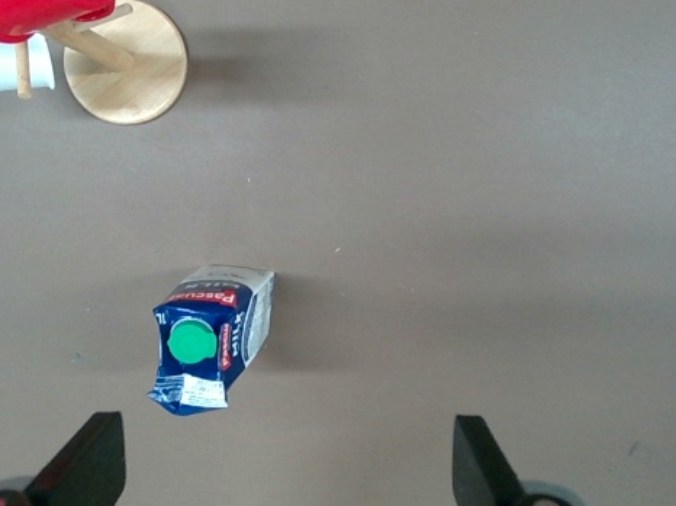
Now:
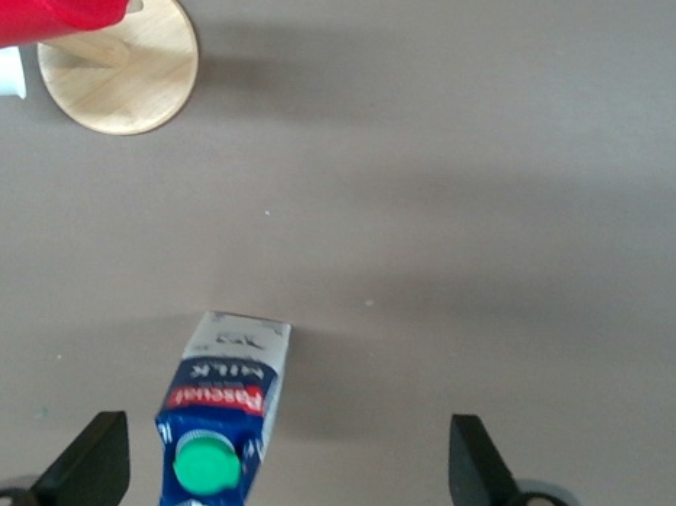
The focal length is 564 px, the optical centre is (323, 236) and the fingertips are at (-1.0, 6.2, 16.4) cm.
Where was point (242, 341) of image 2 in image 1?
[228, 274]
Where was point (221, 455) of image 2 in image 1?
[203, 332]
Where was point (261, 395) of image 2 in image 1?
[235, 297]
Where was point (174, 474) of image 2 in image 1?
[168, 348]
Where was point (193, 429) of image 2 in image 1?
[183, 316]
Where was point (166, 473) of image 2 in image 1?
[162, 348]
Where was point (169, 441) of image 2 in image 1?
[164, 323]
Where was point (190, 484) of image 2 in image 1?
[180, 356]
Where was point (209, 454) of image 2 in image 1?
[194, 331]
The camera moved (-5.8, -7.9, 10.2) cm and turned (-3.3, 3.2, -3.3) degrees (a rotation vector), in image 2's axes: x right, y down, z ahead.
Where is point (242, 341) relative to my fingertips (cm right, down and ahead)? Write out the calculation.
Match in image 1: (228, 274)
Lens distortion: small
With the camera's turn undone = (228, 274) rotated by (3.3, -3.2, 3.3) degrees = (194, 235)
Shift in y = 235 - 341 = -106 px
Pixels from centre = 235 - 236 = -1 px
Depth = (focal length × move down - pixels from centre × move ahead) / shift = (564 × (-7.9) - (-1) × 10.2) / (-106) = (-4455.6 - (-10.2)) / (-106) = -4445.4 / (-106) = 41.9 cm
Right of the camera = (x - centre x) × depth / focal length = (242 - 323) × 41.9 / 564 = -6.0 cm
Down from the camera = (y - centre y) × depth / focal length = (341 - 236) × 41.9 / 564 = 7.8 cm
From the fingertips = (right, down, depth) - fingertips = (-6.0, 7.8, 41.9) - (-1.0, 6.2, 16.4) = (-5.0, 1.6, 25.5) cm
Would the fingertips close on that exact spot? no
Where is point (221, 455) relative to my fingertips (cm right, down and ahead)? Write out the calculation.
Match in image 1: (203, 332)
Lens distortion: small
With the camera's turn undone = (203, 332) rotated by (3.3, -3.2, 3.3) degrees = (166, 292)
Shift in y = 292 - 455 = -163 px
Pixels from centre = 292 - 236 = 56 px
Depth = (focal length × move down - pixels from centre × move ahead) / shift = (564 × (-7.9) - 56 × 10.2) / (-163) = (-4455.6 - 571.2) / (-163) = -5026.8 / (-163) = 30.8 cm
Right of the camera = (x - centre x) × depth / focal length = (221 - 323) × 30.8 / 564 = -5.6 cm
Down from the camera = (y - centre y) × depth / focal length = (455 - 236) × 30.8 / 564 = 12.0 cm
From the fingertips = (right, down, depth) - fingertips = (-5.6, 12.0, 30.8) - (-1.0, 6.2, 16.4) = (-4.6, 5.8, 14.4) cm
Would the fingertips close on that exact spot? no
